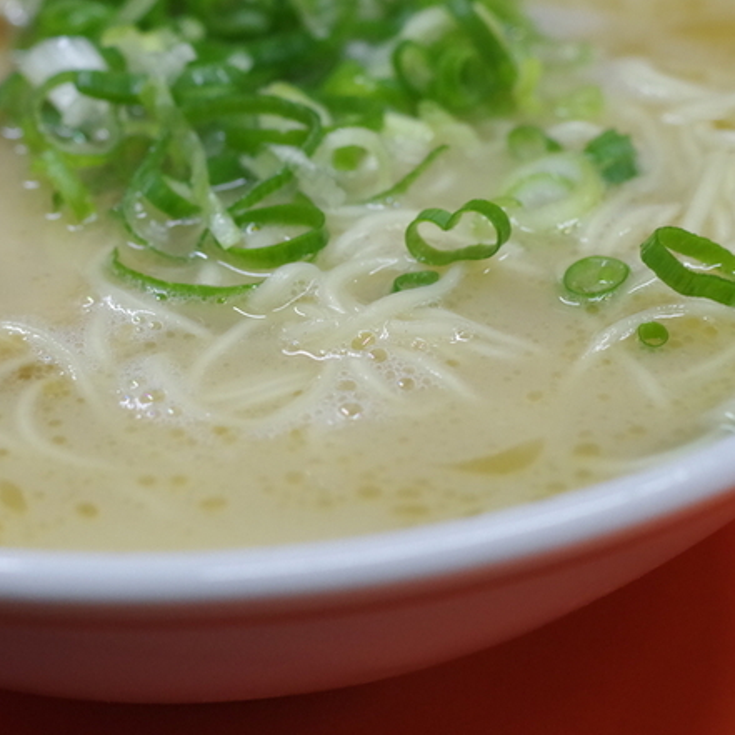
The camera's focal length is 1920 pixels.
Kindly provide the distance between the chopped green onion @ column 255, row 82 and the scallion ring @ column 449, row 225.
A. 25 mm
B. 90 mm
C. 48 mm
C
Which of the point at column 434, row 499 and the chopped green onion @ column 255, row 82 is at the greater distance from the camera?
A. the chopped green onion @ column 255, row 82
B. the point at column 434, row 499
A
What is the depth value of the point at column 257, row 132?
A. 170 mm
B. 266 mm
B
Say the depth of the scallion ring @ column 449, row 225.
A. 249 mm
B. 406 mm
A
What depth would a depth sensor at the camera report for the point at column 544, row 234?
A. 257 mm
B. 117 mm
A
